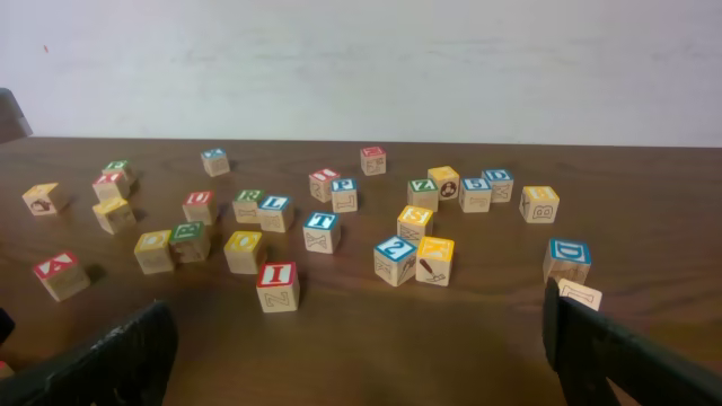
With 12 o'clock as straight ahead, which is closer to the direction of the J-marked block near [539, 199] for a viewer at the camera looking where it looks: 9 o'clock or 3 o'clock?
[A] 3 o'clock
[B] 9 o'clock
A
If fog creeps into the image from the top edge, which of the J-marked block near [539, 199] or the wooden cube near [276, 287] is swallowed first?
[A] the wooden cube
[B] the J-marked block
B
Scanning the photo bottom row first and moving up, which gets encountered earlier, the J-marked block near [539, 199] or the wooden cube near [276, 287]?
[A] the J-marked block
[B] the wooden cube
B
Held up as a printed transparency and seen from its printed side, which side of the J-marked block near [539, 199] would the wooden cube near [276, 287] be on, right or left?
[A] right
[B] left
B
